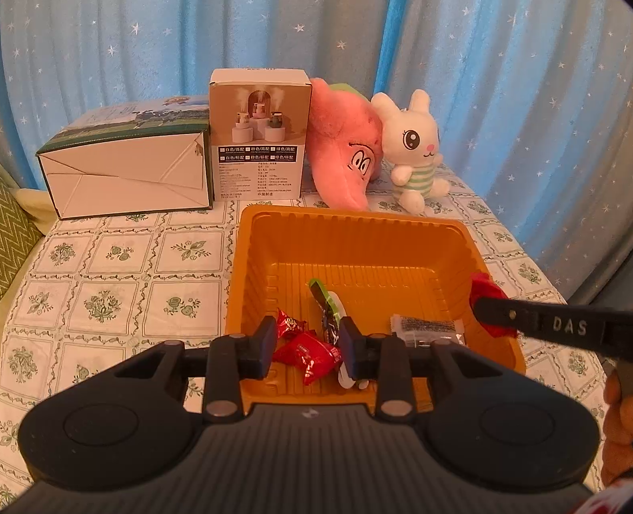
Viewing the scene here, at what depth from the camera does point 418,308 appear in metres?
0.338

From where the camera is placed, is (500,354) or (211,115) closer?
(500,354)

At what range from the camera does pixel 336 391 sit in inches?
9.98

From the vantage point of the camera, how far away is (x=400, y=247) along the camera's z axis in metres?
0.358

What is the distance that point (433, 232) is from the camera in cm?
35.0

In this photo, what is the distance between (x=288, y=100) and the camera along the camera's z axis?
0.350 m

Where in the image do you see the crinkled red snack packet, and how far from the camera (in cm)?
[306,357], 24.8 cm

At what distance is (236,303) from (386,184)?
1.279ft

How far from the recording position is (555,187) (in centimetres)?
72.9

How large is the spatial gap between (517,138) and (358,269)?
66.7cm

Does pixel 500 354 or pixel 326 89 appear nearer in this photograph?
pixel 500 354

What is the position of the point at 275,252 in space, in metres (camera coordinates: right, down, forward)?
(-0.047, -0.005, 0.345)

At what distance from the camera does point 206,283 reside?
32.5cm

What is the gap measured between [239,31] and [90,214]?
480 millimetres

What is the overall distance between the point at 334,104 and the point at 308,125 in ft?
0.173

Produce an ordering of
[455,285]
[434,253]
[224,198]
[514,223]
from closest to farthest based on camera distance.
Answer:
[455,285] < [434,253] < [224,198] < [514,223]

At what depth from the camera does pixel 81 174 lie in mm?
318

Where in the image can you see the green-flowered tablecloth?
[117,277]

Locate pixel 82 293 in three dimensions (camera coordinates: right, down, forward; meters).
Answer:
(-0.283, 0.046, 0.278)
